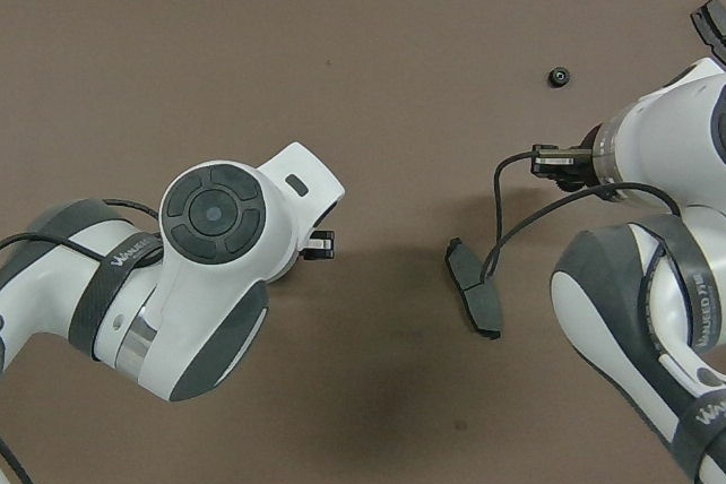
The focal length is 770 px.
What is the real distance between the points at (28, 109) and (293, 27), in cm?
32.0
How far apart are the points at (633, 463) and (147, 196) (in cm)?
61.6
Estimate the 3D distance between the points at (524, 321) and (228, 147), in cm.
38.7
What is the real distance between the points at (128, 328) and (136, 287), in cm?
2.9
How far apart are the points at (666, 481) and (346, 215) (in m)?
0.453
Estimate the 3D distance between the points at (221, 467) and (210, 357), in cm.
34.7
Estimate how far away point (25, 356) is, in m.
0.853
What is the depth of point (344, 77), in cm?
89.8
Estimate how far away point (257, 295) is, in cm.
56.7
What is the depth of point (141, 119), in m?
0.892
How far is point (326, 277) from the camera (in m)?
0.872
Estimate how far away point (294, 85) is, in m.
0.898
